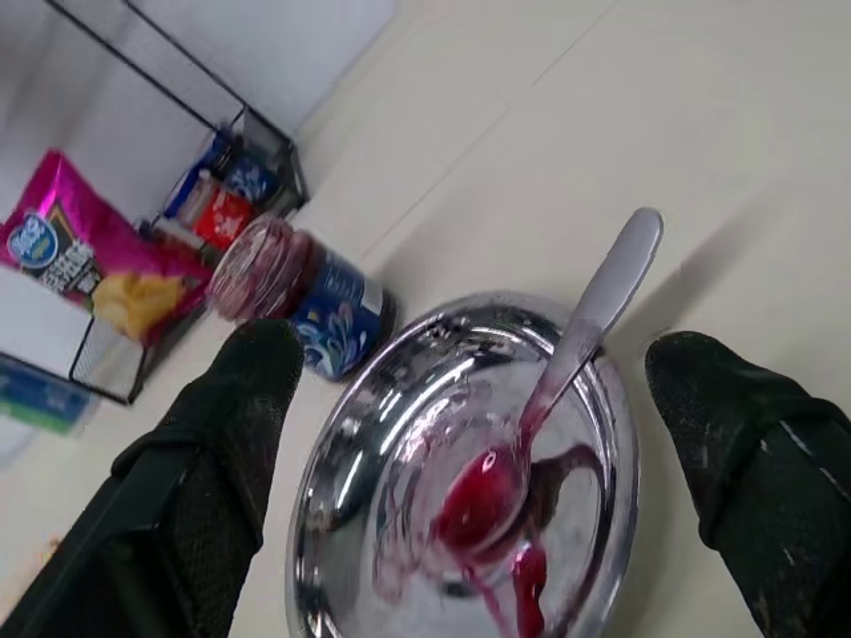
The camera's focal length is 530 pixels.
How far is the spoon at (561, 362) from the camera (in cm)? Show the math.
True size ≈ 12.6 cm
Opposite edges: (453, 553), (650, 208)
Size in pixels = √((650 - 453)² + (553 - 208)²) = 397 px
Depth = focal length · true size / size in pixels = 530 · 12.6 / 397 = 16.8 cm
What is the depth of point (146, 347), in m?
0.598
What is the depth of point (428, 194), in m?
0.329
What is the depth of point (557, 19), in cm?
32.7
